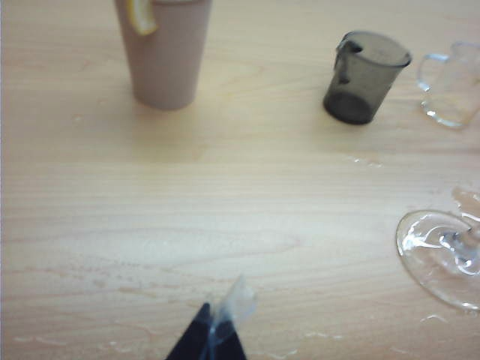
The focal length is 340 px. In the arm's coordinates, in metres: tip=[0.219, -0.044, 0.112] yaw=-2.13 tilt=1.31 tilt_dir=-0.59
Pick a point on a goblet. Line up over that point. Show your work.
Goblet: at (442, 254)
Going straight down, the gripper lands: below the picture
Error right in the picture ≈ 0.154 m
Error up in the picture ≈ 0.094 m
Picture right, in the arm's axes = (cos(yaw), sin(yaw)) = (cos(-2.13), sin(-2.13)) = (-0.531, -0.848)
Picture up, in the arm's axes = (-sin(yaw), cos(yaw)) = (0.848, -0.531)
Move = error right * picture right + error up * picture up = 0.154 * (-0.531, -0.848) + 0.094 * (0.848, -0.531) = (-0.002, -0.181) m
Target = tip + move = (0.219, -0.044) + (-0.002, -0.181) = (0.217, -0.225) m
Length of the move = sqrt((-0.002)^2 + (-0.181)^2) = 0.181 m
Already lined up (within 0.02 m)? 0.181 >= 0.02, so no
